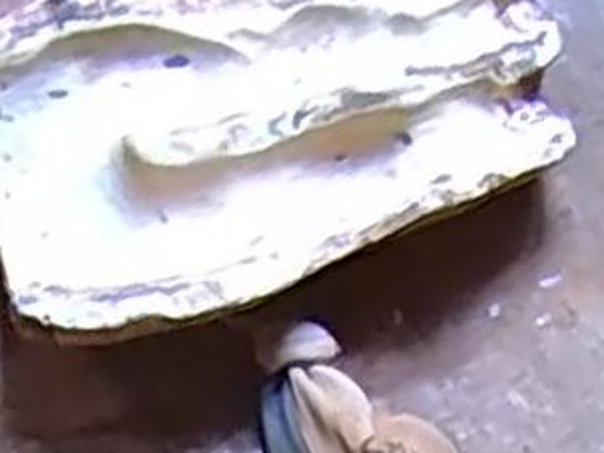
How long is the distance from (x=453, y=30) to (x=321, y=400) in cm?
25.4

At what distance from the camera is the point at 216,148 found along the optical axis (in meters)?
0.791

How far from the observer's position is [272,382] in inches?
29.78

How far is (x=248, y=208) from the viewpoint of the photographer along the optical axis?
0.787 meters

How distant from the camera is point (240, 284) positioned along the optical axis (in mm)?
732

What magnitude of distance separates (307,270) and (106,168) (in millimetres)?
139

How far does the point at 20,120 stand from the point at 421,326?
0.889ft

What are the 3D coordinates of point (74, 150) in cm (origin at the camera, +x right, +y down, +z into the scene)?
(-13.5, -4.5, 80.2)

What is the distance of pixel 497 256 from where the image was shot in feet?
2.663

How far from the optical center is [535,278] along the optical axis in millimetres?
807

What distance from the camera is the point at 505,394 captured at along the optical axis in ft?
2.562

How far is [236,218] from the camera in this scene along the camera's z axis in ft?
2.569

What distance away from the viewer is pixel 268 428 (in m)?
0.754

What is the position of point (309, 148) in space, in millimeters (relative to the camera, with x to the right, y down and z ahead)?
(5, -47, 797)

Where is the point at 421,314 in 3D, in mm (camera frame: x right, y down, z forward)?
(72, 53, 801)

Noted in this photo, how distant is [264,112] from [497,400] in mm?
222
